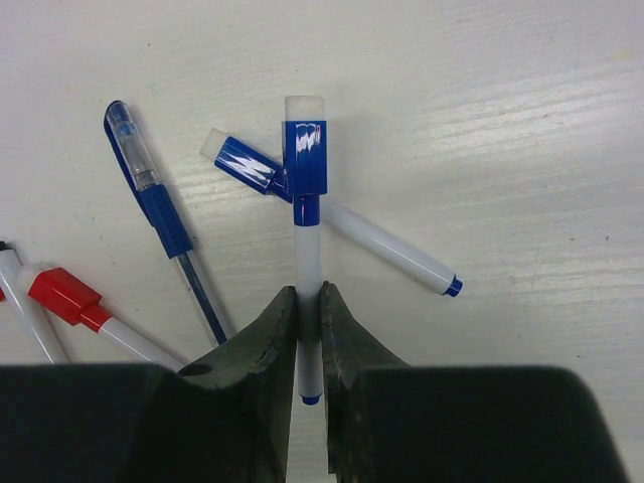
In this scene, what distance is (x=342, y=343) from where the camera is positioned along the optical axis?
0.295 feet

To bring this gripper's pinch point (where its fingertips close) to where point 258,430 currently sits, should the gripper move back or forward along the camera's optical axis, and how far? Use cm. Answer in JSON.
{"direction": "back", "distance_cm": 8.5}

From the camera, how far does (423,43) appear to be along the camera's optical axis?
14.6 centimetres

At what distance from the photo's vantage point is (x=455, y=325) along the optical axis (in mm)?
158

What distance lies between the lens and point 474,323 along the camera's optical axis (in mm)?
157

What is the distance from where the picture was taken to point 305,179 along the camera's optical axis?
0.401 ft

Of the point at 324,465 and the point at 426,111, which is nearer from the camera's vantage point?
the point at 426,111

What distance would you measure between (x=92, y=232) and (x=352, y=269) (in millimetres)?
113

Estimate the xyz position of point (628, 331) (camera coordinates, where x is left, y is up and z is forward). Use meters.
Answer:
(-0.117, -0.033, 0.150)

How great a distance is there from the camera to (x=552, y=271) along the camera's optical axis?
0.495 ft

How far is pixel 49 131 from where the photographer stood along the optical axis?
167mm

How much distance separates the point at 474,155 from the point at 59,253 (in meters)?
0.178

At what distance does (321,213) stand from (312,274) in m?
0.031

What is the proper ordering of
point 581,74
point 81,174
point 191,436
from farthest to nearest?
point 81,174, point 581,74, point 191,436

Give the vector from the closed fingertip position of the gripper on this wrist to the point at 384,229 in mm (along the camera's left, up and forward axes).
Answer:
(-29, 25, 7)

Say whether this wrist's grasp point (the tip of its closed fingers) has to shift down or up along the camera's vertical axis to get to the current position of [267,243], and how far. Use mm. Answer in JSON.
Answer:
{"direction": "up", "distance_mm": 20}

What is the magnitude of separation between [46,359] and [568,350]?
21.9cm

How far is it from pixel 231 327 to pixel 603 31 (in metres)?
0.179

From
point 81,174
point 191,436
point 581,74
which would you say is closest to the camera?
point 191,436

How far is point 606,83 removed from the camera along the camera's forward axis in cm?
14.1

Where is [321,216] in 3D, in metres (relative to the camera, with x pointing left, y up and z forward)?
(0.001, 0.011, 0.157)

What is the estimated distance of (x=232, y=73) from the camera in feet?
0.510

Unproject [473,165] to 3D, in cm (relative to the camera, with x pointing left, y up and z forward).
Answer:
(-5.6, 3.0, 14.9)

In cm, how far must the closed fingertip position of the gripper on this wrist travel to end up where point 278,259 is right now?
2.3

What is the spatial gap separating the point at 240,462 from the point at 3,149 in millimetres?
182

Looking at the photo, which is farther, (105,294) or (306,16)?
(105,294)
